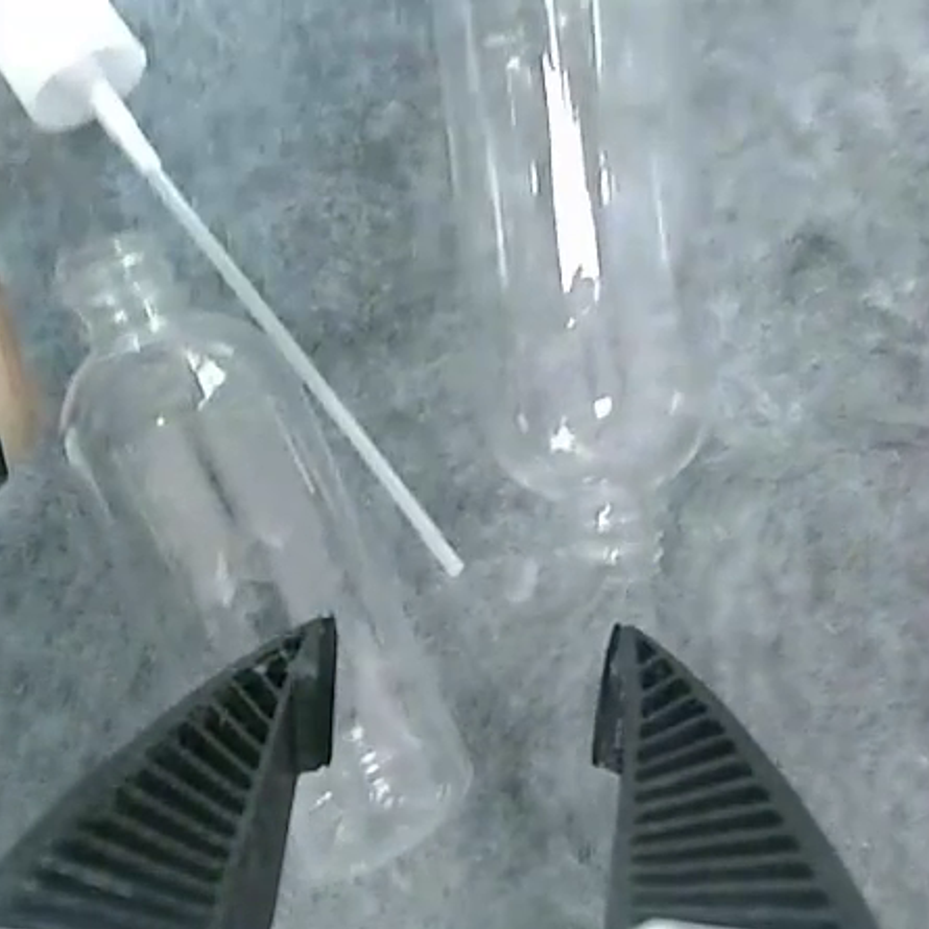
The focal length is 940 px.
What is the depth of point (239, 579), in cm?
18.8
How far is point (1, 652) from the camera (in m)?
0.18
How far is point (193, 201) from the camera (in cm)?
18.8
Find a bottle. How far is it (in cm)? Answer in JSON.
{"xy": [193, 439], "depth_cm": 18.5}
